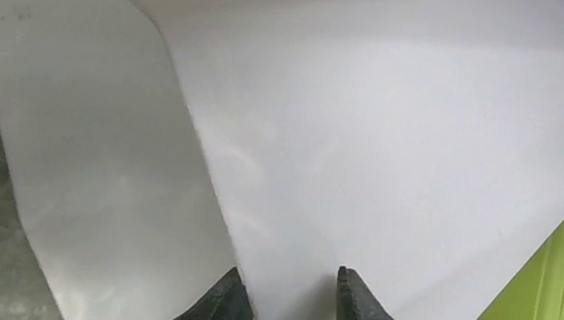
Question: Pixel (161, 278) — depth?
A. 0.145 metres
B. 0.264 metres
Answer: B

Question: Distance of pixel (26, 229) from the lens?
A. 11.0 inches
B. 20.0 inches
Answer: A

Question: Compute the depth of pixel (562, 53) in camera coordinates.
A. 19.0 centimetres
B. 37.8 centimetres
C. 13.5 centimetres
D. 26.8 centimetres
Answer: D

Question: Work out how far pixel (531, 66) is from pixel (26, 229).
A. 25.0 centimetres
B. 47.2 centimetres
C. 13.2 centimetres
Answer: A

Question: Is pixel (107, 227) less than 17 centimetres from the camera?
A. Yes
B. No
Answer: B

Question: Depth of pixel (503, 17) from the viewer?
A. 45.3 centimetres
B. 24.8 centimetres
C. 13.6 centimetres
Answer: B

